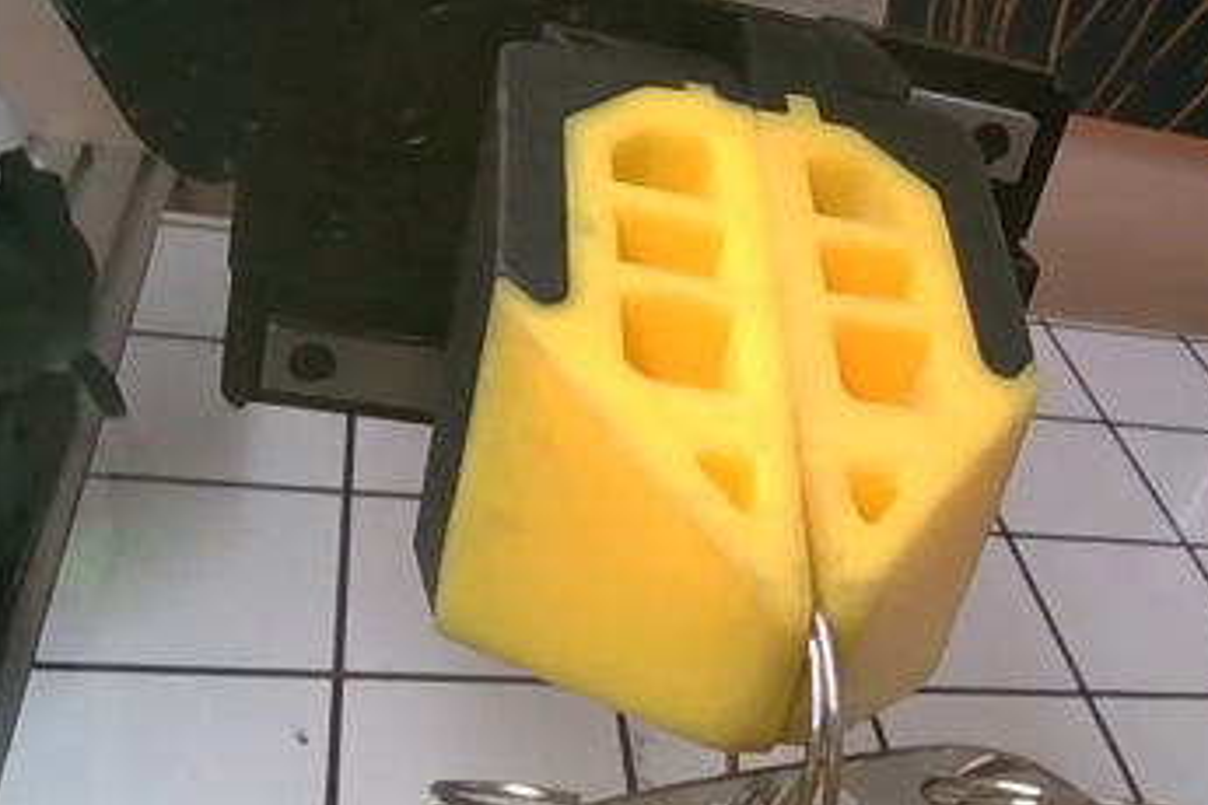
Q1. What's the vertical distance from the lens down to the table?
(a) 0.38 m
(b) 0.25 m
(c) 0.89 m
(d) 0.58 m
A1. (a)

